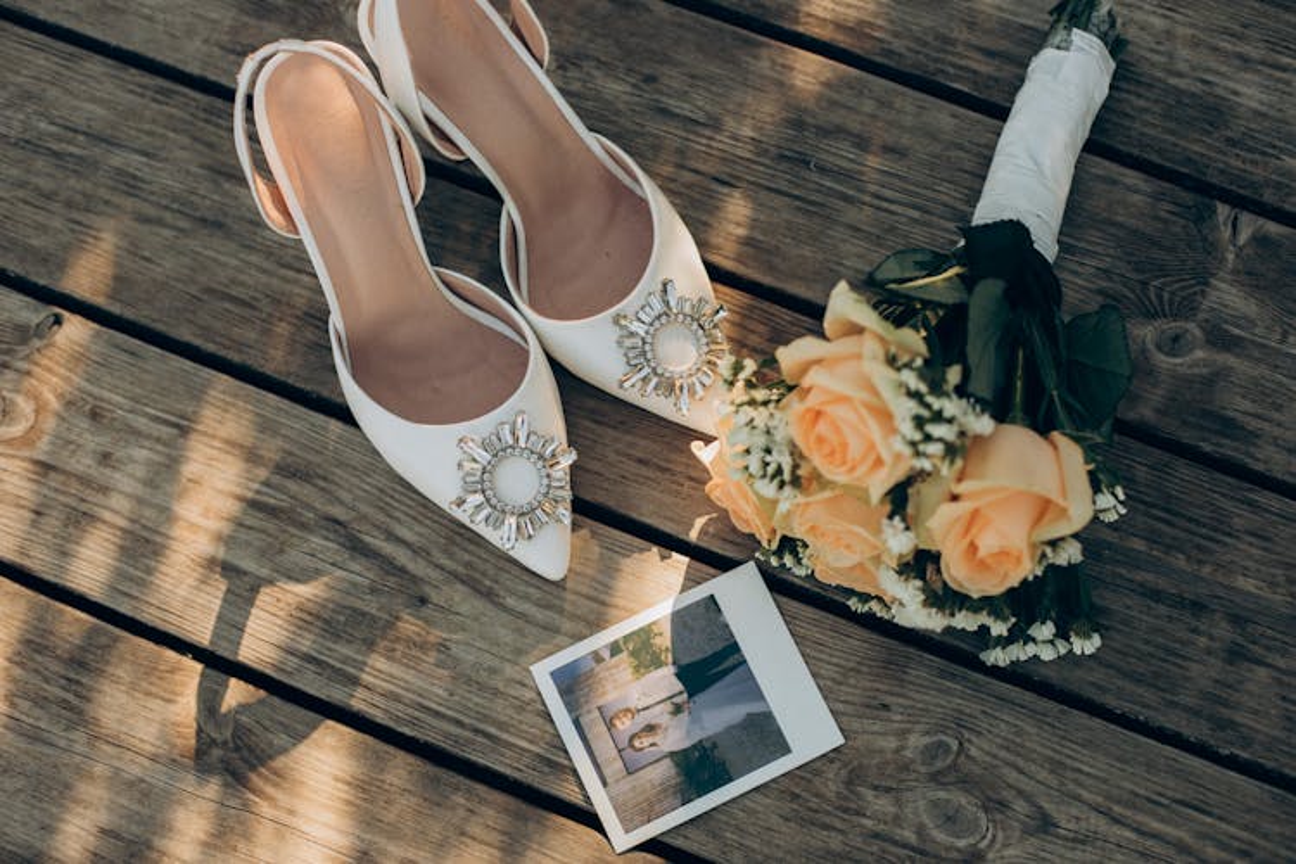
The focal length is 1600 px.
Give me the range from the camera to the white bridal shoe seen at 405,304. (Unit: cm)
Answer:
about 67.8 centimetres
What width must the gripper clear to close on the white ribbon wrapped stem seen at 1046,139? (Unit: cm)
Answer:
about 3.2 centimetres
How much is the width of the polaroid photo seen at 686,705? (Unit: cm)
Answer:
about 8.6 centimetres
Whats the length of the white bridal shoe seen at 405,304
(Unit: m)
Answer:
about 0.252 metres
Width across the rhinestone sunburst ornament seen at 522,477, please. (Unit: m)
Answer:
about 0.046 metres
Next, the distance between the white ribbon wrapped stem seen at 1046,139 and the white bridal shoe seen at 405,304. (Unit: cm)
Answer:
about 27.7 centimetres
